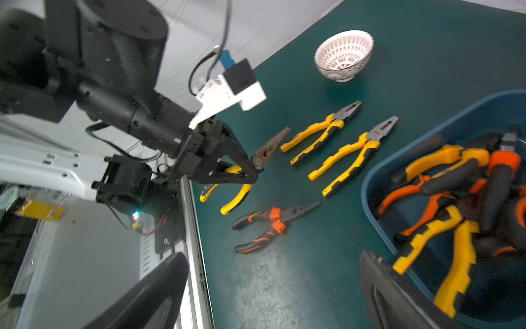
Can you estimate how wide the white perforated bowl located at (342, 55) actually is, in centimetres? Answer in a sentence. The white perforated bowl located at (342, 55) is approximately 13 centimetres in width.
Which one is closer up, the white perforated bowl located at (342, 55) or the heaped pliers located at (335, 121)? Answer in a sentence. Of the white perforated bowl located at (342, 55) and the heaped pliers located at (335, 121), the lower depth value goes to the heaped pliers.
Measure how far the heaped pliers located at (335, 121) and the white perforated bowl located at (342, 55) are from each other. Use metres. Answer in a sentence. The distance from the heaped pliers located at (335, 121) to the white perforated bowl located at (342, 55) is 0.17 metres.
